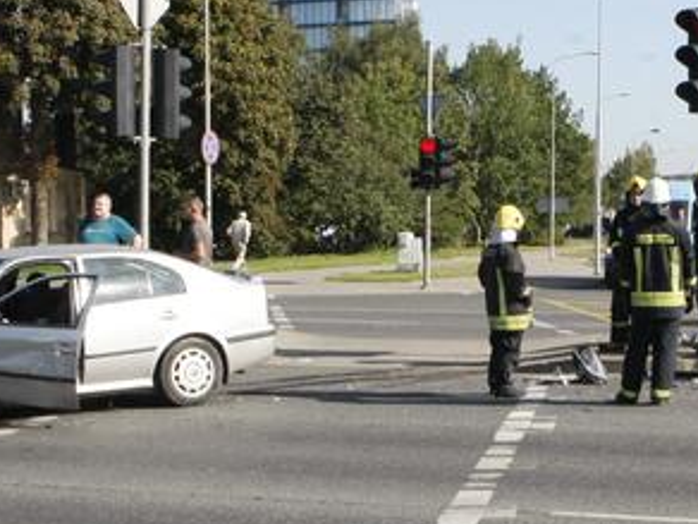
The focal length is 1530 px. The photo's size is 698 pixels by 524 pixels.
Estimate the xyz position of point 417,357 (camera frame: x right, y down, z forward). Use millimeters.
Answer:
(778, 1085, 17427)

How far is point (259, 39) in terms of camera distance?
54957 mm

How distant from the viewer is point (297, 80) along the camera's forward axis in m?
61.1

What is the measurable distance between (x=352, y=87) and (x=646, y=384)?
2363 inches

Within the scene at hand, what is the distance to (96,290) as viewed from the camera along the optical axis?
505 inches

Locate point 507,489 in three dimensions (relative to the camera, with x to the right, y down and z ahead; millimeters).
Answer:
(951, 1360, 9145)

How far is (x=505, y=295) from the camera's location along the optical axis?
13.2 metres

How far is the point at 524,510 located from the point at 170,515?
76.9 inches

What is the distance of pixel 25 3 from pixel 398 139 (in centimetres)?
2478

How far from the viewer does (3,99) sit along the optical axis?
49470 mm

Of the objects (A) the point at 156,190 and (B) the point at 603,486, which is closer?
(B) the point at 603,486

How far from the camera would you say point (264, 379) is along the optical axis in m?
15.6

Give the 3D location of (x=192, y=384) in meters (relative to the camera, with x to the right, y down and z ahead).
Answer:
(-1.32, 1.04, 13.37)

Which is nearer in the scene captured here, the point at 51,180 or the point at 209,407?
the point at 209,407

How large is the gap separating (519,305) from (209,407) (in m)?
2.81

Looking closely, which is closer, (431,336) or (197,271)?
(197,271)

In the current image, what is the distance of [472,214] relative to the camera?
257 ft

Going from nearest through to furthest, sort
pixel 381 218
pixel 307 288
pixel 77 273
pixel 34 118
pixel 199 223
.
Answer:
pixel 77 273
pixel 199 223
pixel 307 288
pixel 34 118
pixel 381 218

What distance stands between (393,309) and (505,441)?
15.3 meters

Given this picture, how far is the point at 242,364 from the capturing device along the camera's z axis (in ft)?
45.2

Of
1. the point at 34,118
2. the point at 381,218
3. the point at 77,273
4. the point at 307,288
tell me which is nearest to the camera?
the point at 77,273

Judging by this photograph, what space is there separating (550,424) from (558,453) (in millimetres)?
1423

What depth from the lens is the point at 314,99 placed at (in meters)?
60.6
